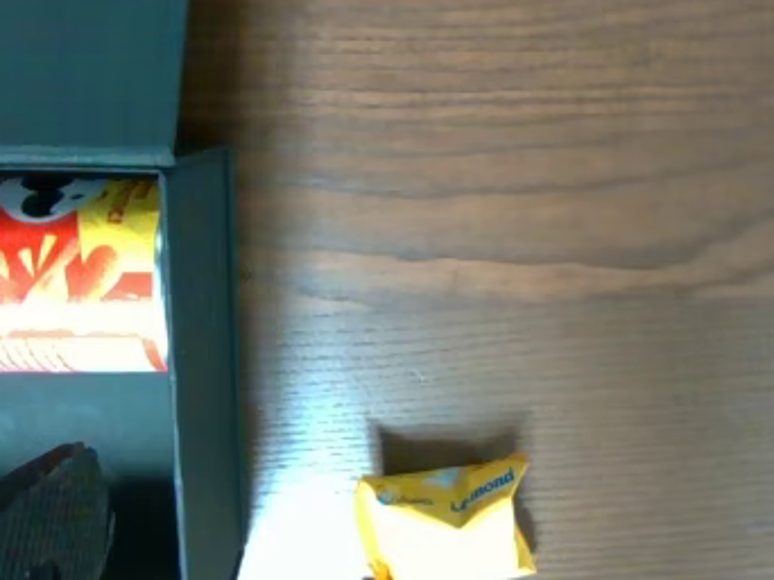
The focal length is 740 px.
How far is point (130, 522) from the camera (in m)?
0.312
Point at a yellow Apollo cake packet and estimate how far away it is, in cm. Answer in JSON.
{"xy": [440, 529], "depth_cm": 29.3}
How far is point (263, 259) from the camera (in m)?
0.298
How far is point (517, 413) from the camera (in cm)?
32.1
